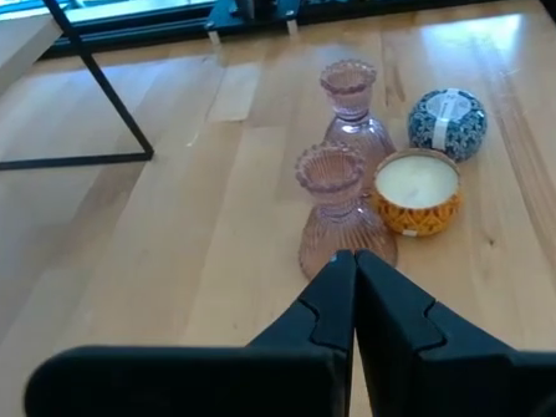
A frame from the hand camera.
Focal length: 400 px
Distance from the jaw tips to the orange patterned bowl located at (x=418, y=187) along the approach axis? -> 16.5 cm
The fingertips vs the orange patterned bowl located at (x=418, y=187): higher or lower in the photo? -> lower
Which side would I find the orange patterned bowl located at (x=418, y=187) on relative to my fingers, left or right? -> right
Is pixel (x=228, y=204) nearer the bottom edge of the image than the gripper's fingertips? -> no
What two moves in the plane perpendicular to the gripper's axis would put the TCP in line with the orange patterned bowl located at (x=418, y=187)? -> 6.1 cm to the right, 3.2 cm down
